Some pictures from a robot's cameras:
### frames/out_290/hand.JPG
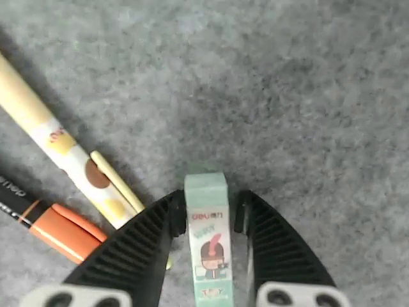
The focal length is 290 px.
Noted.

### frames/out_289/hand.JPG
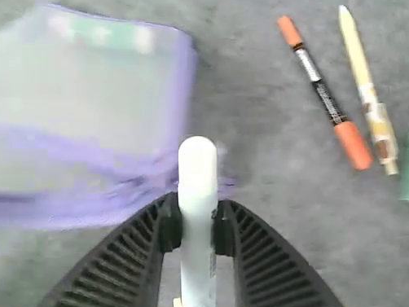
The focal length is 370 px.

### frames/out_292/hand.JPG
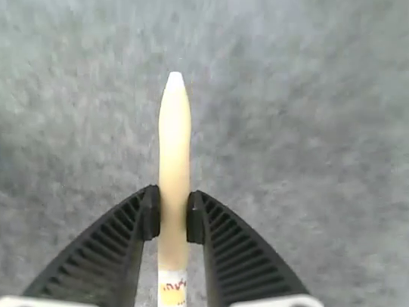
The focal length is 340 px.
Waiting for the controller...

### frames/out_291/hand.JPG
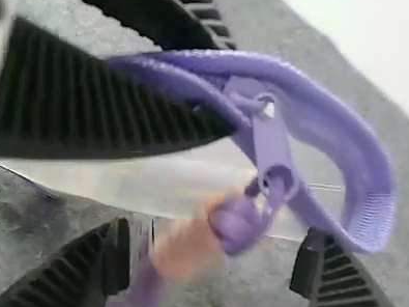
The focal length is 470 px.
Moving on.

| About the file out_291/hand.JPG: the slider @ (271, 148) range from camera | 12.8 cm |
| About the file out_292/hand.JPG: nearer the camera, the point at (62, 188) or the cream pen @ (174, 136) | the cream pen @ (174, 136) |
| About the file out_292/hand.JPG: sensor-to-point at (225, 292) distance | 8.3 cm |
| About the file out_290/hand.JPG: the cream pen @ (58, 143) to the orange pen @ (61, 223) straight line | 3.4 cm |
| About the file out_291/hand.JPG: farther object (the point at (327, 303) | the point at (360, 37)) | the point at (360, 37) |
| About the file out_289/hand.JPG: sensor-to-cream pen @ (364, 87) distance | 29.2 cm |
